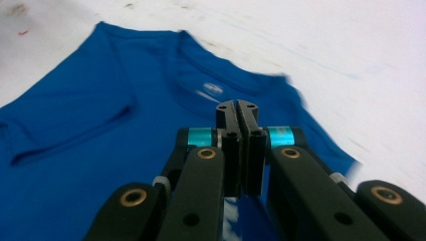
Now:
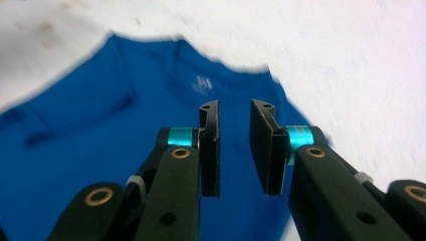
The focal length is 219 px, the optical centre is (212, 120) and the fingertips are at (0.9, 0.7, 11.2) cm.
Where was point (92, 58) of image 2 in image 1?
[78, 51]
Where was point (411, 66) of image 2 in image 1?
out of view
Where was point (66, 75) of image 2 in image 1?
[48, 73]
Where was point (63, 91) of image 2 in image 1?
[48, 95]
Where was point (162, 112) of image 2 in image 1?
[166, 123]
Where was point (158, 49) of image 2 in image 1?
[157, 44]
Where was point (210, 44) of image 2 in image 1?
[216, 39]
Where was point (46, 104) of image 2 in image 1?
[29, 112]
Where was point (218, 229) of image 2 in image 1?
out of view
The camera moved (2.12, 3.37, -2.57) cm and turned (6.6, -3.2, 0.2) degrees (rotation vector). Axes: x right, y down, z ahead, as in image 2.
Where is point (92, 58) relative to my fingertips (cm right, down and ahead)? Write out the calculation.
In image 1: (78, 51)
Lens distortion: small
Corrected for the turn = (78, 51) rotated by (-6.6, 3.2, -0.2) degrees = (98, 80)
Disparity in y = 80 - 58 = 22 px
Pixels from centre = 80 - 120 = -40 px
Depth = (focal length * move down - pixels from centre * move ahead) / disparity = (219 * 3.37 - (-40) * (-2.57)) / 22 = (738.03 - 102.8) / 22 = 635.23 / 22 = 28.9 cm
Right of the camera = (x - centre x) * depth / focal length = (92 - 212) * 28.9 / 219 = -15.8 cm
Down from the camera = (y - centre y) * depth / focal length = (58 - 120) * 28.9 / 219 = -8.2 cm
Offset = (right, down, depth) - fingertips = (-15.8, -8.2, 28.9) - (0.9, 0.7, 11.2) = (-16.7, -8.9, 17.7) cm
Between the fingers? no
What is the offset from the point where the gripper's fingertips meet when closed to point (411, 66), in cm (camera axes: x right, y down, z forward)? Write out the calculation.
In image 1: out of view, so can't triangulate
Depth ≈ 23.1 cm
Right of the camera ≈ 21.2 cm
Down from the camera ≈ -5.7 cm
Offset = (right, down, depth) - fingertips = (21.2, -5.7, 23.1) - (0.9, 0.7, 11.2) = (20.3, -6.4, 11.9) cm
Between the fingers? no
